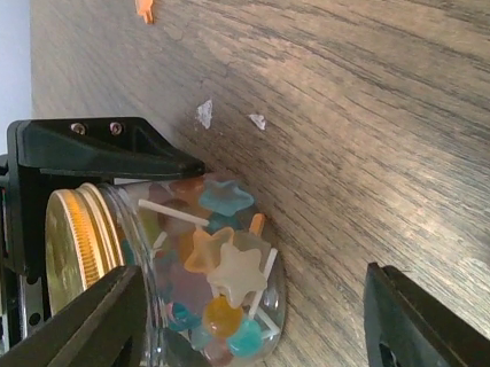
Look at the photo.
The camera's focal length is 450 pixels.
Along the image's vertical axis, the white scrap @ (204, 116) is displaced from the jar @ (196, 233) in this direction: up.
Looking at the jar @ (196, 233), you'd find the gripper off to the right in this shot.
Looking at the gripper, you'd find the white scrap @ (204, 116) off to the left in this shot.
